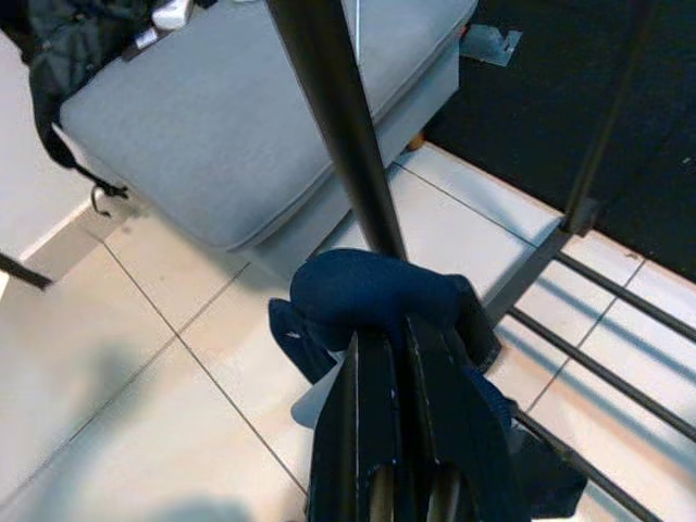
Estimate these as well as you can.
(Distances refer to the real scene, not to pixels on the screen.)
The spot at pixel column 593, row 197 and the spot at pixel column 659, row 281 sit about 18.0 cm from each other.
The distance between the camera and the spot at pixel column 274, row 128 comes out to 57.6 cm.
The camera sees the spot at pixel column 58, row 415 at a depth of 87.3 cm.
The distance from the camera to the spot at pixel column 511, row 256 is 80.5 cm.
Between the spot at pixel column 550, row 433 and the spot at pixel column 593, row 197, the more distant from the lens is the spot at pixel column 593, row 197.
The estimated depth of the spot at pixel column 659, row 281 from the camera is 70.8 cm.
A string stretched from the spot at pixel column 274, row 128 to the spot at pixel column 112, row 59 would measure 34.3 cm.
The z-distance from the camera to the spot at pixel column 112, row 59 is 70.4 cm.
